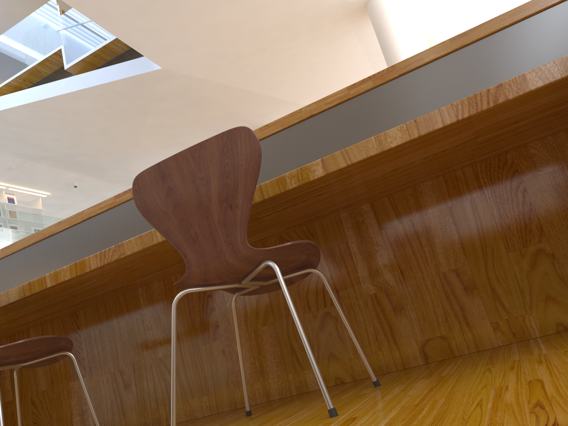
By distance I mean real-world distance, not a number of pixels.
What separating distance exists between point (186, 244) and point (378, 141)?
554 mm

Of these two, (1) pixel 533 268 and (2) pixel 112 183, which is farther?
(2) pixel 112 183

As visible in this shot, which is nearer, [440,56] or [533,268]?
[533,268]

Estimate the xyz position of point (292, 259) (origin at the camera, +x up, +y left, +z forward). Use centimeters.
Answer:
(-12, -2, 125)

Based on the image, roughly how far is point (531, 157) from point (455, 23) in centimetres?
476

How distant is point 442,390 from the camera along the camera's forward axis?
950mm

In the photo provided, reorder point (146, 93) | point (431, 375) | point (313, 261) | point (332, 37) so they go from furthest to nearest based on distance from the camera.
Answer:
point (146, 93)
point (332, 37)
point (313, 261)
point (431, 375)

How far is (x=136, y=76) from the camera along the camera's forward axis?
232 inches

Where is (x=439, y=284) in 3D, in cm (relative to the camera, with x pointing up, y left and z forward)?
(-23, -50, 158)

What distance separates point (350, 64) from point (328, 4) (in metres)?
1.38

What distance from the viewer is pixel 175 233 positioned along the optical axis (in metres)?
1.25

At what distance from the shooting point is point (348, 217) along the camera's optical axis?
1.74 meters

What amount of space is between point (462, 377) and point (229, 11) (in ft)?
14.8

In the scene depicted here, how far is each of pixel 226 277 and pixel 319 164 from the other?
0.39 metres

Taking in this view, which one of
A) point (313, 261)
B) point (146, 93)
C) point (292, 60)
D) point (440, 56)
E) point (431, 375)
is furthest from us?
point (146, 93)

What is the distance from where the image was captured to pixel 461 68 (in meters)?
1.69

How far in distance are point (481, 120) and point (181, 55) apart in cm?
481

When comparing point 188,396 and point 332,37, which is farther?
point 332,37

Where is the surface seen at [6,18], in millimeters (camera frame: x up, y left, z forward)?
(3471, 4932, 8757)

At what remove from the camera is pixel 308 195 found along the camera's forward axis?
1442 mm

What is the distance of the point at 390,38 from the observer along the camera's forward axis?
481cm

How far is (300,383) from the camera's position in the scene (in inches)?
67.8

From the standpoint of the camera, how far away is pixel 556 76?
3.63 feet
